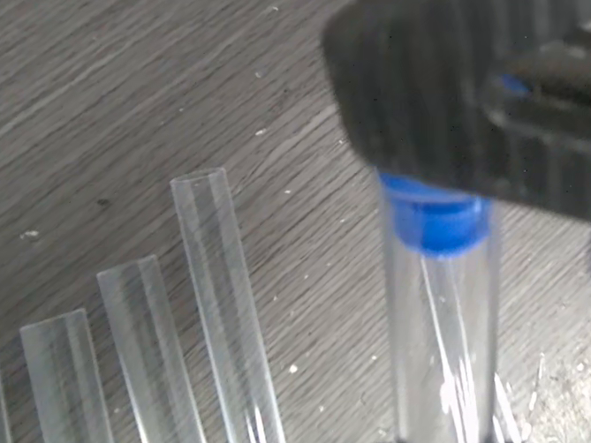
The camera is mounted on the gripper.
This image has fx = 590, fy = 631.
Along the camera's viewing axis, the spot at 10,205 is 192 millimeters out.
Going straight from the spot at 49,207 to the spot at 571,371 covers 169 millimeters.
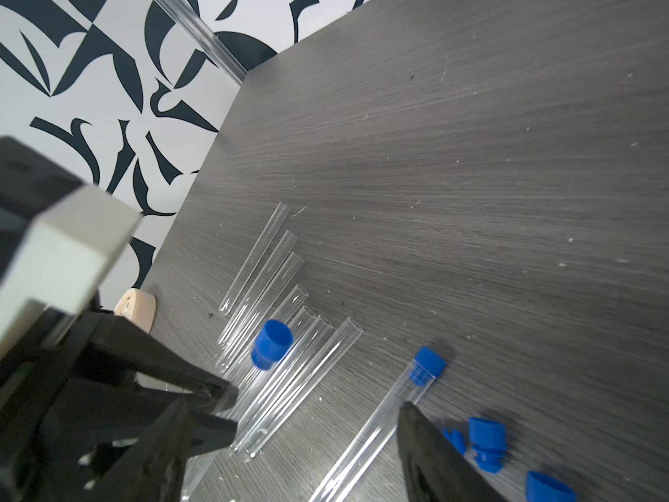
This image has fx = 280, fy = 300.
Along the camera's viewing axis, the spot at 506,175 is 209 millimeters out.
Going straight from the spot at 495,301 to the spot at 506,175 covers 85 millimeters.
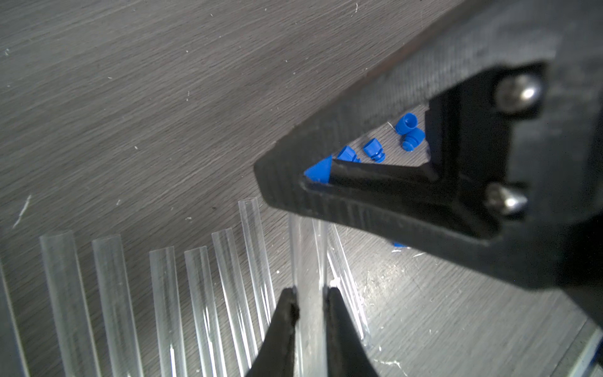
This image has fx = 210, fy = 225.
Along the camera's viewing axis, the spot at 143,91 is 182 millimeters out.
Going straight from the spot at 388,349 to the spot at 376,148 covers 165 millimeters.
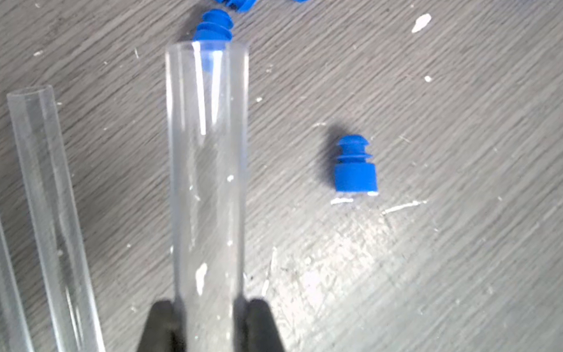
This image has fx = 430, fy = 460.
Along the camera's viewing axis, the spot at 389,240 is 195 millimeters out.
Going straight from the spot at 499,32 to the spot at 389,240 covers 102 millimeters.
